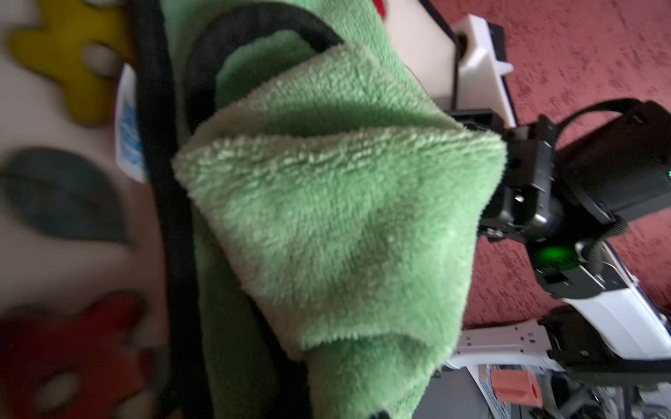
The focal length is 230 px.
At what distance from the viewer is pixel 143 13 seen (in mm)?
71

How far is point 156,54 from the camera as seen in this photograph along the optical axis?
0.07 meters

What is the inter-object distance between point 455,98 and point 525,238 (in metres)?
0.13

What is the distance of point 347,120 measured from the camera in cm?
6.1

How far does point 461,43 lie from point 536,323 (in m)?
0.45

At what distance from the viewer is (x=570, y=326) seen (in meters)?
0.37

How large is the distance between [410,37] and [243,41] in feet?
0.40

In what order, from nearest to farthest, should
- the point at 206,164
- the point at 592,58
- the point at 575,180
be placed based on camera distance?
the point at 206,164
the point at 575,180
the point at 592,58

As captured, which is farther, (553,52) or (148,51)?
(553,52)

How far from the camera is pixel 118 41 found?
71 mm

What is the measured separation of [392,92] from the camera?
61mm

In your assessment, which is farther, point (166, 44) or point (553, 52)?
point (553, 52)

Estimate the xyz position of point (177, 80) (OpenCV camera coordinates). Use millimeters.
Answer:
(-46, -35, 69)

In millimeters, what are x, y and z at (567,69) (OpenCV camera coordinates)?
(491, -271, 491)

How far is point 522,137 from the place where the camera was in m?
0.15

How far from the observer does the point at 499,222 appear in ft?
0.45

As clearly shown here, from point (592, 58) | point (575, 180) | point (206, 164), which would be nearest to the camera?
point (206, 164)

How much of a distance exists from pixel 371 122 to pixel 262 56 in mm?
39

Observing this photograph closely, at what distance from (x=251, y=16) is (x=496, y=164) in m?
0.08

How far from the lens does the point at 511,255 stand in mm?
643

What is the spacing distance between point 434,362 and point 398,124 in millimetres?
59

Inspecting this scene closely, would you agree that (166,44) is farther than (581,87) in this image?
No

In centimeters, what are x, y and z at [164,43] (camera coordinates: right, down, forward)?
(-5.0, -4.6, 7.0)
